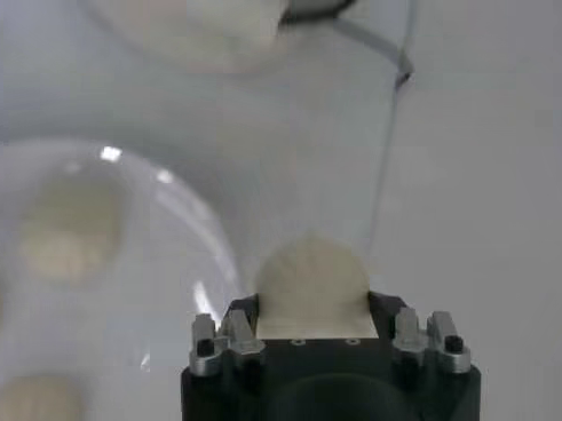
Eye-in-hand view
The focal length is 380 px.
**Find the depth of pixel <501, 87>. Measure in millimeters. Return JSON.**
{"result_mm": 645}

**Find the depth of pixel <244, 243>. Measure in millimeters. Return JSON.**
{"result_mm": 437}

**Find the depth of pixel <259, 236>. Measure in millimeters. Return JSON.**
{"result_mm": 445}

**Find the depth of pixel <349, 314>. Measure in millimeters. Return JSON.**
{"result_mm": 223}

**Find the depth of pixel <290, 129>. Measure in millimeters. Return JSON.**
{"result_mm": 467}

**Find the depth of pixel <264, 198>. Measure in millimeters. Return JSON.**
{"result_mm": 450}

